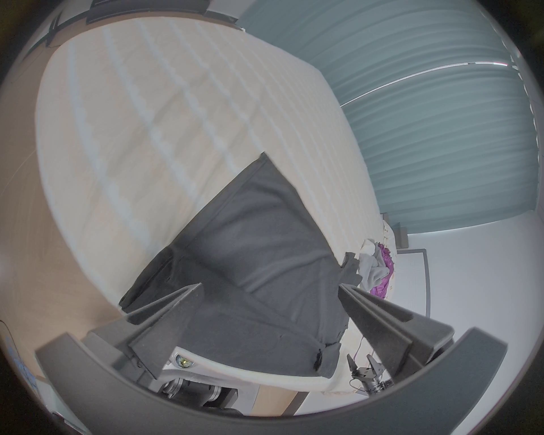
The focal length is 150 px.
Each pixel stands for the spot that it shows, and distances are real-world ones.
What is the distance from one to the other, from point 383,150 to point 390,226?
102.8 centimetres

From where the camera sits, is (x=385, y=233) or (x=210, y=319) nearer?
(x=210, y=319)

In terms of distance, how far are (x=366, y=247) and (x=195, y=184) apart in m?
0.725

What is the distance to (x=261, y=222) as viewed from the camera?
23.3 centimetres

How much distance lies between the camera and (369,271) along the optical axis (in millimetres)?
544

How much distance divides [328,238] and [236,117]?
0.366 metres

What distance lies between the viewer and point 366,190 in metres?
0.896

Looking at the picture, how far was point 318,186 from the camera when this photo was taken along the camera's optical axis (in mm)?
391

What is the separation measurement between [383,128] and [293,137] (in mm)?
1361

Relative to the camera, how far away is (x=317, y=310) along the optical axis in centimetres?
31.0

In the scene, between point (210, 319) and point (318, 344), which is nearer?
point (210, 319)

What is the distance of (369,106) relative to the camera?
979 millimetres

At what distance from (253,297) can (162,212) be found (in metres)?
0.166

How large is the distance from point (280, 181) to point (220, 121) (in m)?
0.147

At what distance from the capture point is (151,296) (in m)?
0.116

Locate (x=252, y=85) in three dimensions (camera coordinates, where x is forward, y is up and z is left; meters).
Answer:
(0.271, 0.308, 0.043)

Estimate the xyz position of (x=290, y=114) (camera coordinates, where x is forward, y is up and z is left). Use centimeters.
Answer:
(35.7, 28.5, -5.5)

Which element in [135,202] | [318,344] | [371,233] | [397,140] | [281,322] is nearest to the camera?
[135,202]

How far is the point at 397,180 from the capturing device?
1.236 m

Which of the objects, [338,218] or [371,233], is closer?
[338,218]

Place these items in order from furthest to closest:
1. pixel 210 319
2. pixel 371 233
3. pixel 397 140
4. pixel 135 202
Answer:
1. pixel 397 140
2. pixel 371 233
3. pixel 210 319
4. pixel 135 202

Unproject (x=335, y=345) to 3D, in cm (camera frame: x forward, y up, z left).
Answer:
(35.3, -41.1, -20.7)

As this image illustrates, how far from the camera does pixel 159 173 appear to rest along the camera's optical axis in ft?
0.474
